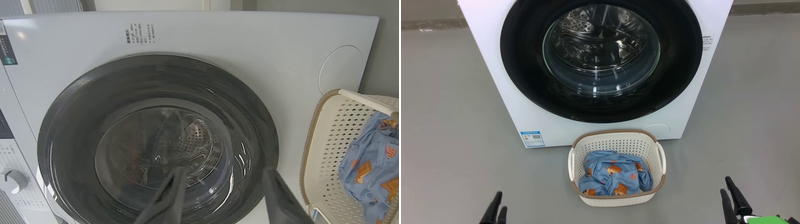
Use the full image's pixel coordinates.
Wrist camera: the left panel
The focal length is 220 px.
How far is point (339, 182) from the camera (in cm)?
51.6
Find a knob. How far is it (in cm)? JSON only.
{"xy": [11, 180], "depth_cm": 40.8}
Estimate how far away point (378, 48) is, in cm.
42.5
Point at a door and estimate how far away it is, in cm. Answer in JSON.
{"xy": [80, 112], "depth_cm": 33.8}
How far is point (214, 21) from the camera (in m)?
0.35
